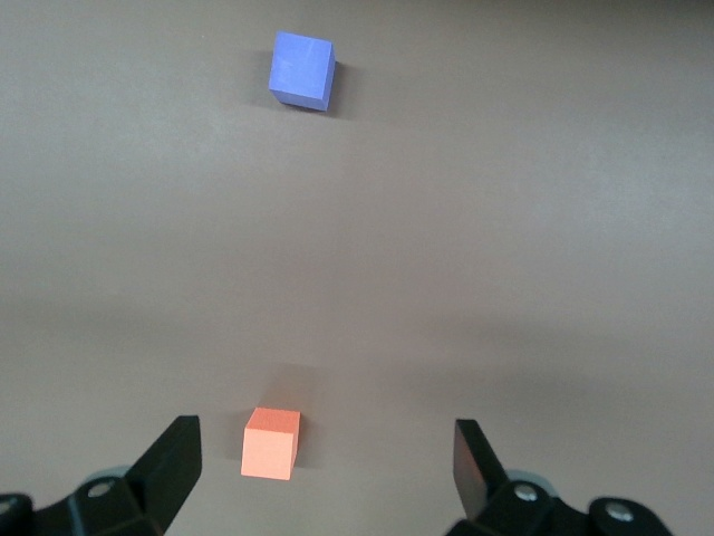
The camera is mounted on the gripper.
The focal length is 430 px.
Operator: What's the move from fingertips to the orange block near (x=272, y=442), per gripper axis?
Options: 0.092 m right, 0.193 m up, 0.343 m forward | 0.092 m right, 0.193 m down, 0.343 m forward | 0.092 m left, 0.193 m up, 0.343 m forward | 0.092 m left, 0.193 m down, 0.343 m forward
Robot: 0.092 m left, 0.193 m down, 0.343 m forward
Operator: State whether the purple block near (x=302, y=69) appears left or right of the gripper.
Options: left | right
Robot: left
